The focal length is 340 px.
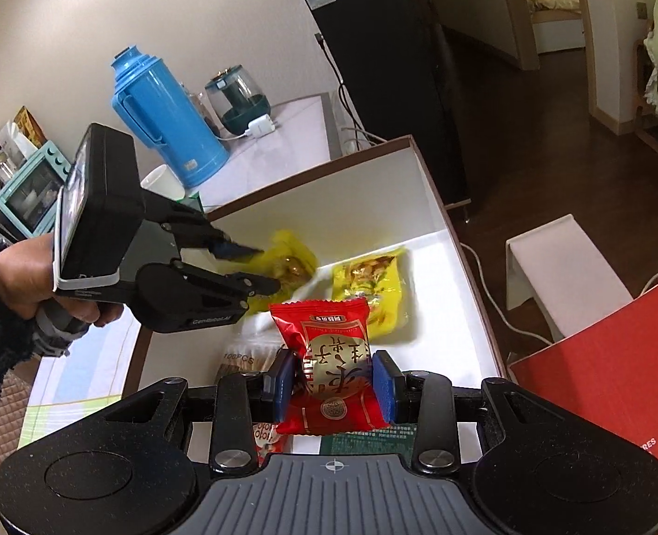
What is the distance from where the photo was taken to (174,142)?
0.644 meters

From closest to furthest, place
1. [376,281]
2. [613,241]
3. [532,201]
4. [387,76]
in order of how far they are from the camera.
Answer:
[376,281], [387,76], [613,241], [532,201]

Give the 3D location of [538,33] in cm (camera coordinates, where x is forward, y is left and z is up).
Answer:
(187.8, -162.4, 184.5)

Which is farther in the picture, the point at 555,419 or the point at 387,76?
the point at 387,76

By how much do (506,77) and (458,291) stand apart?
250.1 centimetres

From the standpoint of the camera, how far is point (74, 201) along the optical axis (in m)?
0.132

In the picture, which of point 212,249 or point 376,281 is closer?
point 212,249

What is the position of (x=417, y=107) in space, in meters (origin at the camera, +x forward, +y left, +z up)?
(0.952, -0.265, 0.487)

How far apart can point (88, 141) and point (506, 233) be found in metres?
1.354

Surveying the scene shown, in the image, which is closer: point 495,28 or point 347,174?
point 347,174

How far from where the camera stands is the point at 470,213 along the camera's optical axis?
135.2 centimetres

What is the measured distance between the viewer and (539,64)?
1965 millimetres

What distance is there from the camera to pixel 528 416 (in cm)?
6.7

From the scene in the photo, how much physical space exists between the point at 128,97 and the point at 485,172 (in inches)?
57.60

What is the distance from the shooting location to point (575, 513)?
0.033 metres

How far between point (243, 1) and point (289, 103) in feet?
1.771

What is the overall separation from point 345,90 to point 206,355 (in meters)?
0.893

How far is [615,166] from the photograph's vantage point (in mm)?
1163

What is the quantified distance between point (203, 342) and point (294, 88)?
1.138 m

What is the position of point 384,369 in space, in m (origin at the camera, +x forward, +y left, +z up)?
(0.114, -0.019, -0.035)

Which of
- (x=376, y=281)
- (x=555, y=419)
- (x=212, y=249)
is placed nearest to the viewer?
(x=555, y=419)

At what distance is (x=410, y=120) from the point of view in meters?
0.985

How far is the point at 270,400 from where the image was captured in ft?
0.308
